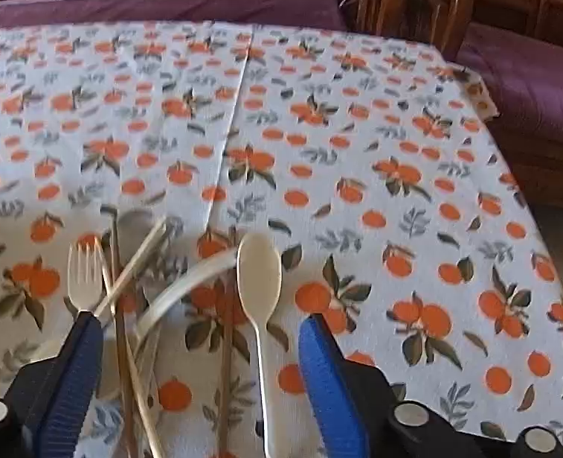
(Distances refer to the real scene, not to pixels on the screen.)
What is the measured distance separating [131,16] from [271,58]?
60.7 cm

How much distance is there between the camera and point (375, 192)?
0.40 meters

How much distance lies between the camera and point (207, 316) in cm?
29.2

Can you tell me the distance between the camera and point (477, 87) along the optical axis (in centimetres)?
74.2

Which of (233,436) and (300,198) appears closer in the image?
(233,436)

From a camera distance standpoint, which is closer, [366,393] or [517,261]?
[366,393]

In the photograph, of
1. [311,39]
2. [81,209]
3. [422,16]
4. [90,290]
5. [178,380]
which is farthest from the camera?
[422,16]

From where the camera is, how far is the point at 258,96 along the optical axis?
1.650 feet

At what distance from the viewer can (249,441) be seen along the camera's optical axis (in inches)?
9.25

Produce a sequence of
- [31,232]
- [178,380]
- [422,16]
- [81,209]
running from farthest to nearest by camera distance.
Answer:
1. [422,16]
2. [81,209]
3. [31,232]
4. [178,380]

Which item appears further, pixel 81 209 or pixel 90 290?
pixel 81 209

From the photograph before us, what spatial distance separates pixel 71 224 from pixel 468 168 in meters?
0.38

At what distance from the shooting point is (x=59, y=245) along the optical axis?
320 mm

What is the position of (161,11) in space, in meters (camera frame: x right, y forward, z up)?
(-0.279, 1.010, 0.536)

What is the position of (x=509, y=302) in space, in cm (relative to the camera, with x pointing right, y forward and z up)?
(18.0, 32.3, -5.7)

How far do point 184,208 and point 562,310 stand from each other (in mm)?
323

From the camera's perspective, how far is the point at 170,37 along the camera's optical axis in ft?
2.03

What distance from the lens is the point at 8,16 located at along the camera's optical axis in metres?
1.02

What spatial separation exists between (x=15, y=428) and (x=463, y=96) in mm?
610

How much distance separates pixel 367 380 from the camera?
3.74 inches

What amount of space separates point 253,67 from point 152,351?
16.07 inches

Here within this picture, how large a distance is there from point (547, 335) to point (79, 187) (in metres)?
0.40

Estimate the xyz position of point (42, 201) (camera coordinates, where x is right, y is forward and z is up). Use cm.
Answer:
(-20.2, 35.2, 2.3)
